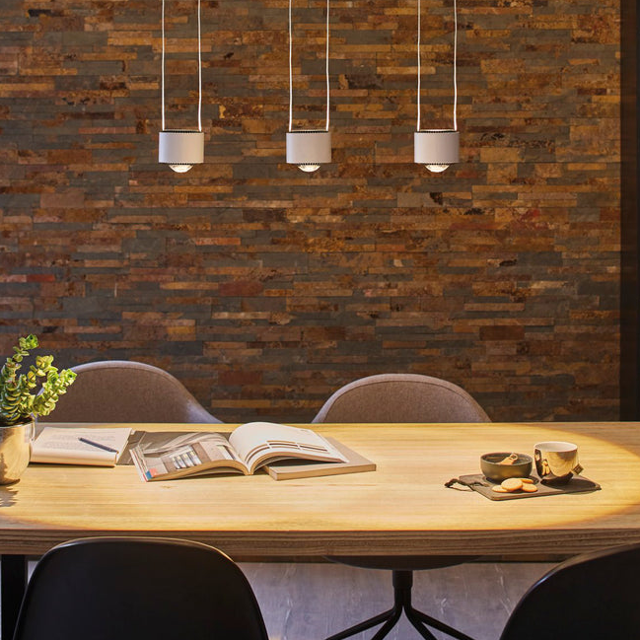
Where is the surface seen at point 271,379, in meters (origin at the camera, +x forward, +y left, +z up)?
(3.98, 0.19, -0.24)

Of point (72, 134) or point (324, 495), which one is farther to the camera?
point (72, 134)

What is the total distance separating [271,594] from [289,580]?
133 mm

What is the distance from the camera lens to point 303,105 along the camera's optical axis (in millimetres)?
3885

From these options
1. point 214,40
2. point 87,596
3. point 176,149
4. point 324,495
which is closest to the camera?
point 87,596

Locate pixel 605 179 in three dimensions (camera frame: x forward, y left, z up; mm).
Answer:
(3919, -1119, 548)

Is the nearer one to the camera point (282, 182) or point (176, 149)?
point (176, 149)

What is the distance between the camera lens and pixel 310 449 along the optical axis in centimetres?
239

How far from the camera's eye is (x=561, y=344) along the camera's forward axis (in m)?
3.98

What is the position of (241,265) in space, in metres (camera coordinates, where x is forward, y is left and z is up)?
(3.94, 0.31, 0.21)

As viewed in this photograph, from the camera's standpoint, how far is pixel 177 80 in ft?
12.7

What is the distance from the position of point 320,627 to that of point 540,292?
158cm

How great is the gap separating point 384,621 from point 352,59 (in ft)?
6.85

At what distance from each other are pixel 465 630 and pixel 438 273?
1379mm

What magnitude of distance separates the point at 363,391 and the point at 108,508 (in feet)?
4.14

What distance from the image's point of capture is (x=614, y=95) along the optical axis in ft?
12.8

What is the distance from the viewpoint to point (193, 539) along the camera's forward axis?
1.91m

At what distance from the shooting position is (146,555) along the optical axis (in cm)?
162

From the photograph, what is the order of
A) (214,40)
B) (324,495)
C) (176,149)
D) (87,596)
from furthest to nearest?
1. (214,40)
2. (176,149)
3. (324,495)
4. (87,596)

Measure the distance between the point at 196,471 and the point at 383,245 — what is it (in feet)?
6.10

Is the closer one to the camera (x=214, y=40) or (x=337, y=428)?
(x=337, y=428)

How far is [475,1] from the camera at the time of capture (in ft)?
12.6

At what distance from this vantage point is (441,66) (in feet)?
12.7
